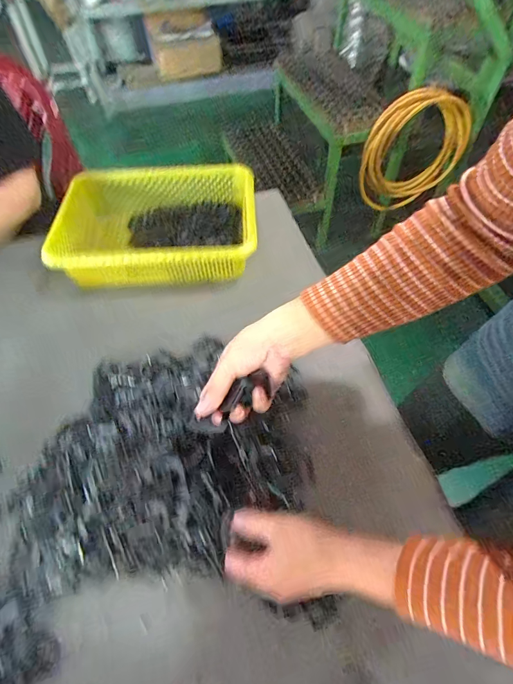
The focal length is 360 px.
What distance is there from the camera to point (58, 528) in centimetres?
42.9

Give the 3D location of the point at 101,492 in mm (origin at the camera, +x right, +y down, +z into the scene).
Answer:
(-185, 180, 434)

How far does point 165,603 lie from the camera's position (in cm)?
40.6

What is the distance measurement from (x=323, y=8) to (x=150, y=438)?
2.80 meters

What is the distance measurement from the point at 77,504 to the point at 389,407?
42.3 centimetres

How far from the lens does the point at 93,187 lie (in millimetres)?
714

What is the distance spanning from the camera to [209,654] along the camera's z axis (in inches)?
15.06

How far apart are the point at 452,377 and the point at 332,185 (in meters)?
1.05

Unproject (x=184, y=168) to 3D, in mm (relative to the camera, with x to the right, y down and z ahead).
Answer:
(-146, -350, 733)

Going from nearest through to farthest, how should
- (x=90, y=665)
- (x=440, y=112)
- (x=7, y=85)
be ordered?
1. (x=90, y=665)
2. (x=7, y=85)
3. (x=440, y=112)

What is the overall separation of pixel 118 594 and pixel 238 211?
678 mm

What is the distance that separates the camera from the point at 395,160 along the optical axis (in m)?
1.37

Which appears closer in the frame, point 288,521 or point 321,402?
point 288,521

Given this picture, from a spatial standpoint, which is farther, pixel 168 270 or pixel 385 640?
pixel 168 270

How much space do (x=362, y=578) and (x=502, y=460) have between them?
46.8cm

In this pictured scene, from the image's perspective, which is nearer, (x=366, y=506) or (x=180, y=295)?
(x=366, y=506)

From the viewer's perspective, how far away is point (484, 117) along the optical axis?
1355mm

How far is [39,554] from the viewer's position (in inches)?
16.89

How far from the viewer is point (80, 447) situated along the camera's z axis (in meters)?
0.47

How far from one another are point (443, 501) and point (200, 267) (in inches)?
19.29

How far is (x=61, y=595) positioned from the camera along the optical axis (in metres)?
0.41

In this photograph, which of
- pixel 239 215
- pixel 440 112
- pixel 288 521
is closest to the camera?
pixel 288 521

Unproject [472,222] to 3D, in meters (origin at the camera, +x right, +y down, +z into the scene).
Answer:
(0.176, -0.098, 0.296)
